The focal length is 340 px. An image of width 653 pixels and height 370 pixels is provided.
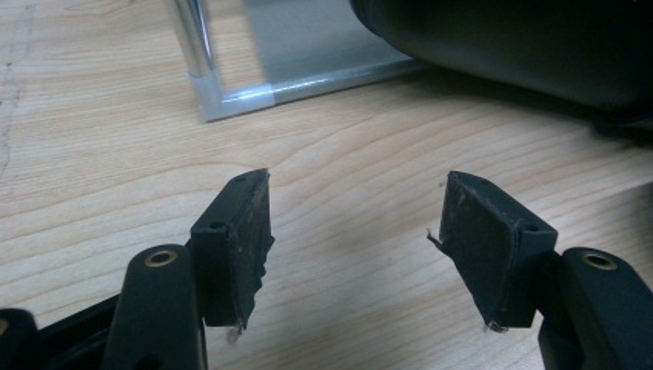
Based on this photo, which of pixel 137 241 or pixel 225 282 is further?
pixel 137 241

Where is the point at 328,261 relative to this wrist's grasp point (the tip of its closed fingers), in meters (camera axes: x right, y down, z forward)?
(-0.009, 0.022, 0.017)

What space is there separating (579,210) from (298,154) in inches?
4.98

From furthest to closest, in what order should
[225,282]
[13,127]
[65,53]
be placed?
[65,53]
[13,127]
[225,282]

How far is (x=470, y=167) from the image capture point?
155 millimetres

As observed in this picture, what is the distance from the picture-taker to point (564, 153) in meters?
0.16

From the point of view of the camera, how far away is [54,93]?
176 millimetres

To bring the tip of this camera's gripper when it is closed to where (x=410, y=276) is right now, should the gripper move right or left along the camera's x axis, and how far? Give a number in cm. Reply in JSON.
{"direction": "right", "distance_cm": 2.2}

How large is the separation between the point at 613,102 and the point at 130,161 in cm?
21.8

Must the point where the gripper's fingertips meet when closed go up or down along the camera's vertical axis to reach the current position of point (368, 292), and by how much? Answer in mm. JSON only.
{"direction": "down", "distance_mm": 32}

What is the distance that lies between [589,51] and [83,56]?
0.25 m

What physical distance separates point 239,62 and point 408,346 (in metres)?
0.16

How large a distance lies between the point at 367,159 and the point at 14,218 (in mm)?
153

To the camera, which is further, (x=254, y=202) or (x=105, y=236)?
(x=105, y=236)

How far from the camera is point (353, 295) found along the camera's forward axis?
124 millimetres

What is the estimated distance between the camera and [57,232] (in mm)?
136

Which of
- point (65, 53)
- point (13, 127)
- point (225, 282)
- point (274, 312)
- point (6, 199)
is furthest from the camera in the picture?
point (65, 53)

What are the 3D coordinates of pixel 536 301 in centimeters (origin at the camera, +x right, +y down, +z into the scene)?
(4.6, 2.6, 7.3)

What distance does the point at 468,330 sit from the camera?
118 millimetres

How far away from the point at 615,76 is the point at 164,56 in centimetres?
22.0

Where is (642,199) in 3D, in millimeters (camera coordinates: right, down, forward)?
(140, 6, 147)

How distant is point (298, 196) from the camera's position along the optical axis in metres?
0.14

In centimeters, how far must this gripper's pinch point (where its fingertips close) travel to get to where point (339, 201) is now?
3.1

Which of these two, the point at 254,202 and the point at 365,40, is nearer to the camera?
the point at 254,202

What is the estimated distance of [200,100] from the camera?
0.529 ft

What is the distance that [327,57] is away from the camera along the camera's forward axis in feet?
0.61

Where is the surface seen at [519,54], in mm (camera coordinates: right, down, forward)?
(79, -53, 135)
